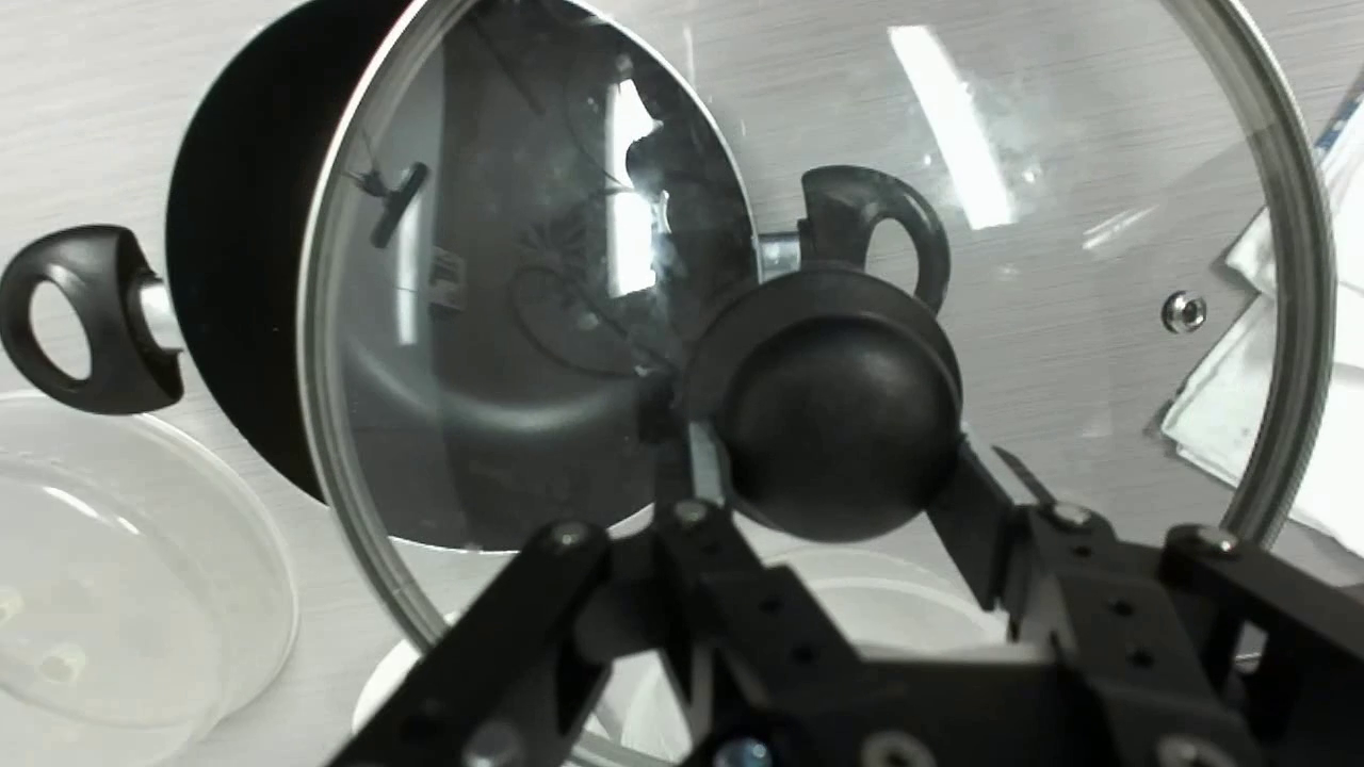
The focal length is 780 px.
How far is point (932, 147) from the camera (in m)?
0.40
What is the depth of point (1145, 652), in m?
0.09
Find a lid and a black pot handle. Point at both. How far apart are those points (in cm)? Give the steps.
Lid: at (603, 161), depth ≈ 20.6 cm
Black pot handle: at (87, 259), depth ≈ 32.9 cm
Gap across the image ≈ 22.9 cm
Depth gap = 32.9 − 20.6 = 12.3 cm
Straight-line distance = √(gap across the image² + depth gap²) = √(22.9² + 12.3²) = 26.0 cm
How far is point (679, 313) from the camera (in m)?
0.21
